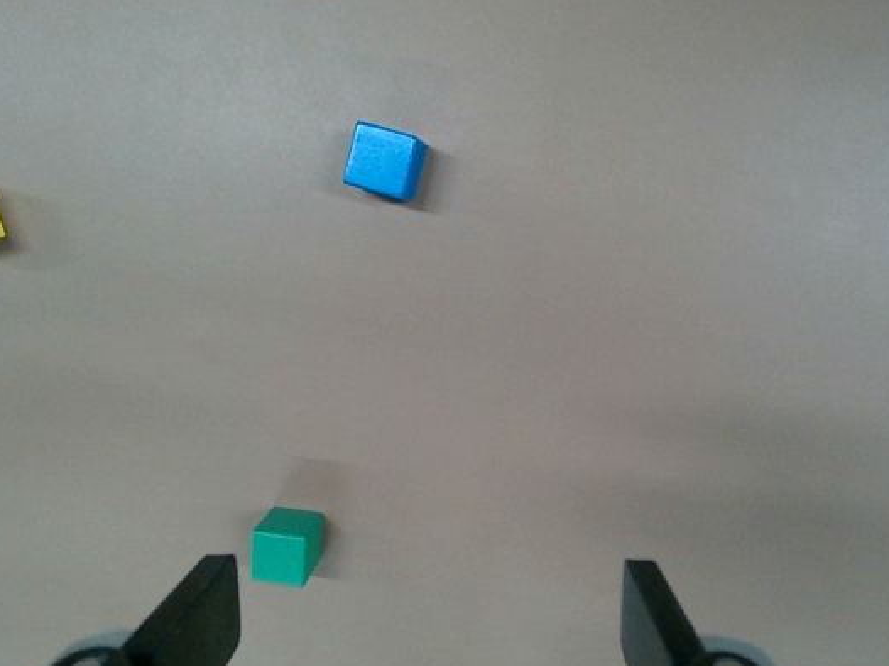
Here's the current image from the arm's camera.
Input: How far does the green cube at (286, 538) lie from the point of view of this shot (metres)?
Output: 0.57 m
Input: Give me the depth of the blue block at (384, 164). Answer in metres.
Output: 0.50 m
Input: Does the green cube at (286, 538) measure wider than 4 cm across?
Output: yes
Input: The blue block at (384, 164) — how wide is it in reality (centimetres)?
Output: 6 cm
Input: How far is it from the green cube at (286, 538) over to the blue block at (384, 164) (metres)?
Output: 0.33 m
